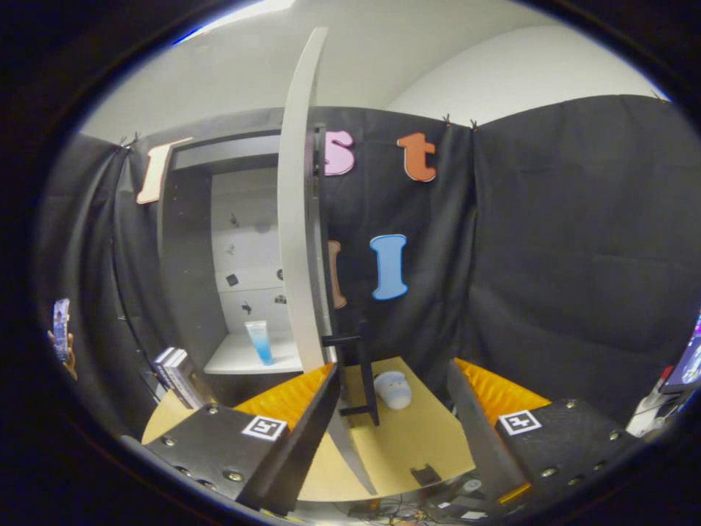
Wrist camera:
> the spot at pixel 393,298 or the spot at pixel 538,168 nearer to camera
the spot at pixel 538,168
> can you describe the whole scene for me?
a wide fisheye view shows a two-jawed gripper with orange pads reaching toward an open cabinet on a light wooden table. there's a blue and white tube in the cabinet, some books to its left and a pale cup-like container on the table to its right. black curtains with colorful letters stuck on them hang behind it all, and a hand holding a phone shows at the far left.
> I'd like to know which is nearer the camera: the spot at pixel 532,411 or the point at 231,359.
the spot at pixel 532,411
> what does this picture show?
a gripper with orange pads in front of an open cabinet on a wooden table, with black curtains and colorful letters behind.
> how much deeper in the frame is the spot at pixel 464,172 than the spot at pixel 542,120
around 41.3 cm
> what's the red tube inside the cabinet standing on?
the tube is actually blue and white, and it's standing on the cabinet's pale bottom surface.
